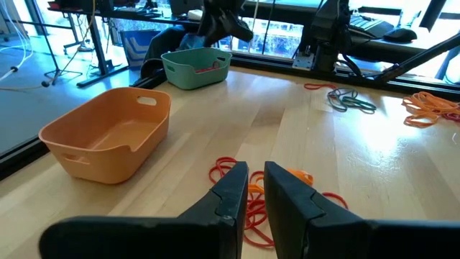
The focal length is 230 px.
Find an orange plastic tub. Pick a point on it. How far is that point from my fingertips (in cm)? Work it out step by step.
Where the fingertips would meet: at (253, 172), depth: about 11.0 cm
Orange plastic tub: at (101, 139), depth: about 33.4 cm
Forward = object depth - fingertip depth = 33.4 - 11.0 = 22.4 cm
Right of the fingertips: about -19.8 cm
Down from the fingertips: about -0.7 cm
Total distance = sqrt(forward^2 + right^2 + down^2) = sqrt(22.4^2 + (-19.8)^2 + (-0.7)^2) = 29.9 cm
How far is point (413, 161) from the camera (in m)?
0.341
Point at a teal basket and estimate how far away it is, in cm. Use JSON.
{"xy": [182, 70], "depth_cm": 48.6}
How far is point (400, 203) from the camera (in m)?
0.270
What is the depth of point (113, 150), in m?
0.236
